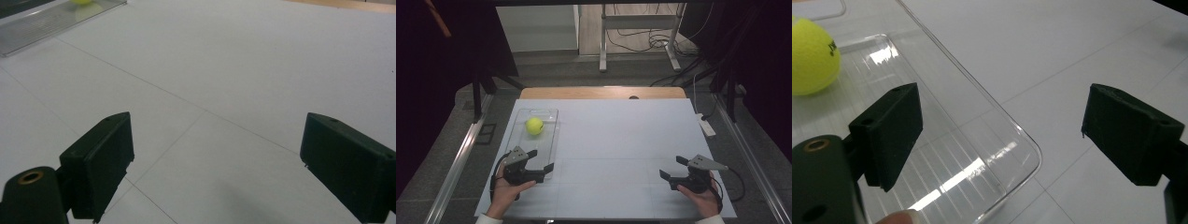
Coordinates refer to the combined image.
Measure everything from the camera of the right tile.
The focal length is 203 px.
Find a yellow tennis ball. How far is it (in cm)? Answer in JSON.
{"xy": [810, 58], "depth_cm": 15.6}
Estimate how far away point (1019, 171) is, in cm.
17.3
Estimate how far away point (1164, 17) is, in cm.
44.8
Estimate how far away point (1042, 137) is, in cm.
19.8
